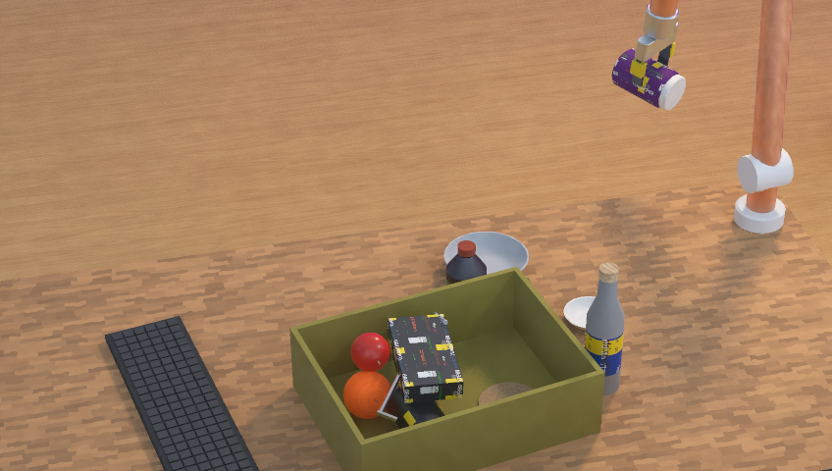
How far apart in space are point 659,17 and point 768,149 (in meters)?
0.404

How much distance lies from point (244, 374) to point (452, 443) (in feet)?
1.383

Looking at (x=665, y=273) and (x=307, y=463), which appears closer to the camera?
(x=307, y=463)

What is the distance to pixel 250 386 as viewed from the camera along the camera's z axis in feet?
9.149

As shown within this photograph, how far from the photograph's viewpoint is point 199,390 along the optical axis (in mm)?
2760

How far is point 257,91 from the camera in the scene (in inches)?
199.67

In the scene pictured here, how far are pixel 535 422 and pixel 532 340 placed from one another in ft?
0.812

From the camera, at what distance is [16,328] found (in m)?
2.916

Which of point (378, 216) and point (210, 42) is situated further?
point (210, 42)

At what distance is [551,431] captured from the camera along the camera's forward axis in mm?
2646

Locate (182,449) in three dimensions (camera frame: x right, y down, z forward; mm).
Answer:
(-357, 328, 2641)

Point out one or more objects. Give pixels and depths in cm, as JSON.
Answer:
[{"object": "jar", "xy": [654, 81], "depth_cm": 339.0}, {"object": "keyboard", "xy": [178, 399], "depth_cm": 273.6}]

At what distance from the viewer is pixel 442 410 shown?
264.5cm

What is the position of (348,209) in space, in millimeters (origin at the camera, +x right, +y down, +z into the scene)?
(-178, -69, 4567)

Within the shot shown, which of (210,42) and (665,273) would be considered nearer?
(665,273)

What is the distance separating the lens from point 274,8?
216.49 inches

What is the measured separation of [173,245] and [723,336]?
1929 mm

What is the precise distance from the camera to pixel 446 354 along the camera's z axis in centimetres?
267.7
